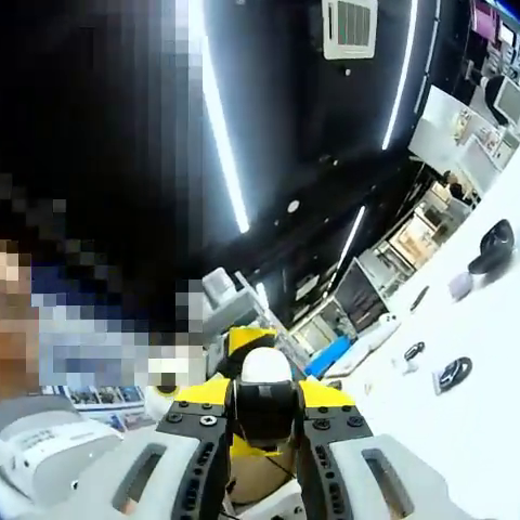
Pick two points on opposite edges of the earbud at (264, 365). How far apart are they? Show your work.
Actual size ≈ 2.4 cm
Edge pixels: (242, 366), (290, 364)
Size in the image = √((290 − 242)² + (366 − 364)²) = 48 px
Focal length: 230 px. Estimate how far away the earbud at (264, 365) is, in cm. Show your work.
Depth = focal length × actual size / size in the image = 230 × 2.4 / 48 = 11.5 cm
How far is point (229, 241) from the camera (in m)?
3.219
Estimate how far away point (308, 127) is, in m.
2.351
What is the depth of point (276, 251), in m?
4.076
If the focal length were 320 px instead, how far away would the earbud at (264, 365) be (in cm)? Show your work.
Depth = focal length × actual size / size in the image = 320 × 2.4 / 48 = 16.0 cm
